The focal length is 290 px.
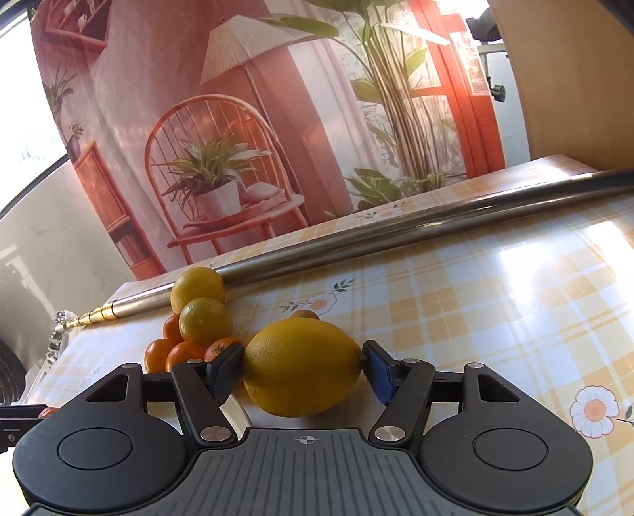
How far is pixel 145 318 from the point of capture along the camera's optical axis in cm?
37.1

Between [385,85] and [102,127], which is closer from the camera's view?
[385,85]

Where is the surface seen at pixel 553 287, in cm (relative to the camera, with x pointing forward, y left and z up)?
(14.7, -16.8, -0.7)

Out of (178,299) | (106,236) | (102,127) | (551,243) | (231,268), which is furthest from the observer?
(106,236)

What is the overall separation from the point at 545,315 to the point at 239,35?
28.13 inches

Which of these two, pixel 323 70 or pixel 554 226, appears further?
pixel 323 70

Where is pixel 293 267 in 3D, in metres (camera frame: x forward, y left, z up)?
(0.297, 0.011, 0.010)

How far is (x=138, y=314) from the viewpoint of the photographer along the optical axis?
39.4 cm

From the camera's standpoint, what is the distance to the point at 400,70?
0.469 m

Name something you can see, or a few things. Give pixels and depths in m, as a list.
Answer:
- lemon (301,365): 0.115 m
- table (495,301): 0.167 m

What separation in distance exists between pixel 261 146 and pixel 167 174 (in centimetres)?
29.3

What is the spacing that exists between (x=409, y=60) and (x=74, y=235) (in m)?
1.377

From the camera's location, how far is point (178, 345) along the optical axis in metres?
0.212

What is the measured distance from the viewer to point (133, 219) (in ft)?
2.753

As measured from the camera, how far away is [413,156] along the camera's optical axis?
57.4 centimetres

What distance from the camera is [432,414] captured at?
0.113 metres

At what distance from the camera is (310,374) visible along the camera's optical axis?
0.114 meters

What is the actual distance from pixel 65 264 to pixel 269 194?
1.054 meters
